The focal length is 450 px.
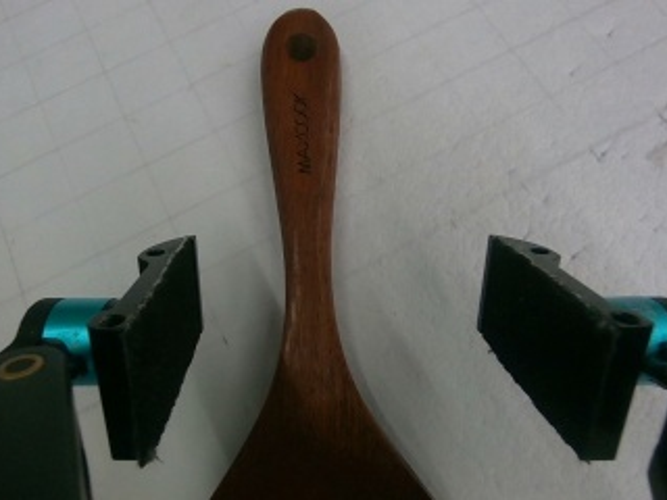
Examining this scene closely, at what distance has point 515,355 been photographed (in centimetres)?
8.9

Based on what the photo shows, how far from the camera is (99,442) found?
0.356 ft

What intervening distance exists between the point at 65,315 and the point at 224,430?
62 mm

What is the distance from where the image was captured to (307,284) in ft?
0.379

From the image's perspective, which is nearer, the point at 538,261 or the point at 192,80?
the point at 538,261

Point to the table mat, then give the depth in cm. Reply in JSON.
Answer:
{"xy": [528, 126], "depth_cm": 14.0}

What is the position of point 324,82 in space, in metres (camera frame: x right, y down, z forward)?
(-0.003, -0.047, 0.128)

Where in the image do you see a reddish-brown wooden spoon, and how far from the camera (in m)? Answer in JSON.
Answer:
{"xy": [311, 313], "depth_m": 0.113}

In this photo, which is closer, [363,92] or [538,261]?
[538,261]

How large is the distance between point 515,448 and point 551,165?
0.079 metres

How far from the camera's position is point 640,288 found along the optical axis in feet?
0.419

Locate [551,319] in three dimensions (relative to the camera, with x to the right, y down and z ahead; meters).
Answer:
(0.036, 0.012, 0.078)

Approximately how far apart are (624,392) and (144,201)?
124 millimetres

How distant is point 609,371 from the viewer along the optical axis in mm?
68

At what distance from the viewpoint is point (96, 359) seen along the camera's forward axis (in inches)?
2.40

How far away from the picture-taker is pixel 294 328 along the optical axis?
112 millimetres

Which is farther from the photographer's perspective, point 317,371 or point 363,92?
point 363,92

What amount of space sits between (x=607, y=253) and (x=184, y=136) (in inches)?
5.01

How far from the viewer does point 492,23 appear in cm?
15.0
